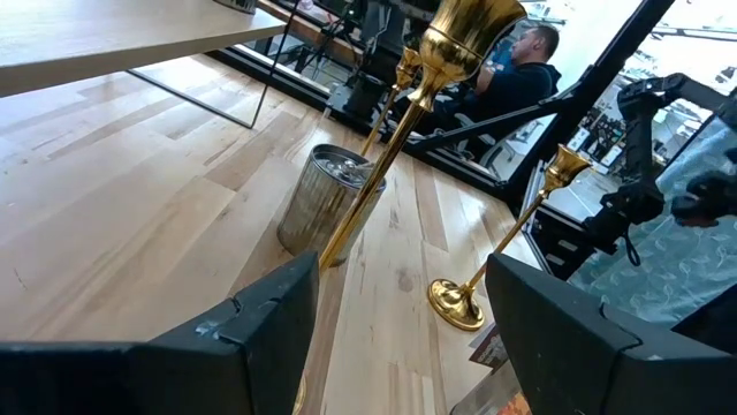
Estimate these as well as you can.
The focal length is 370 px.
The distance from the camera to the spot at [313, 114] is 0.70 metres.
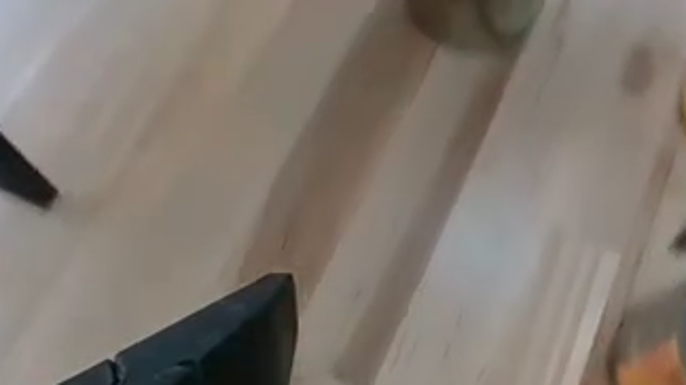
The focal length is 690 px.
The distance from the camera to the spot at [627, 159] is 0.36 metres.
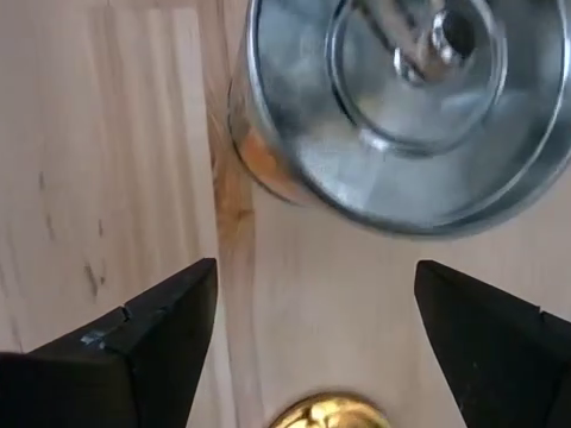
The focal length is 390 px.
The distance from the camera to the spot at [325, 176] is 0.08 metres.
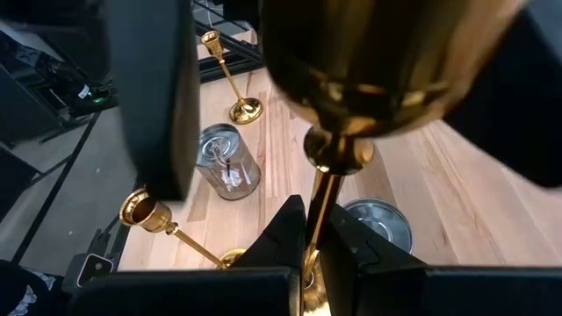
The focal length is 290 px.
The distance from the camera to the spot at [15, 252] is 1.68 metres.
